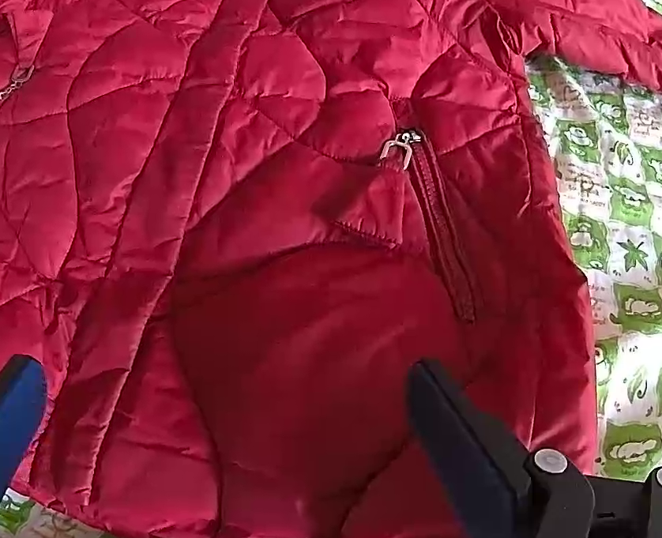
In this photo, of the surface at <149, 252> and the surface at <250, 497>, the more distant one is the surface at <149, 252>.
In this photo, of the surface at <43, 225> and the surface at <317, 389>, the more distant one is the surface at <43, 225>.
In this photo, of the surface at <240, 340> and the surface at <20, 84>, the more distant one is the surface at <20, 84>.
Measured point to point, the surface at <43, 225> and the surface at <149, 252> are 2.9 inches apart.
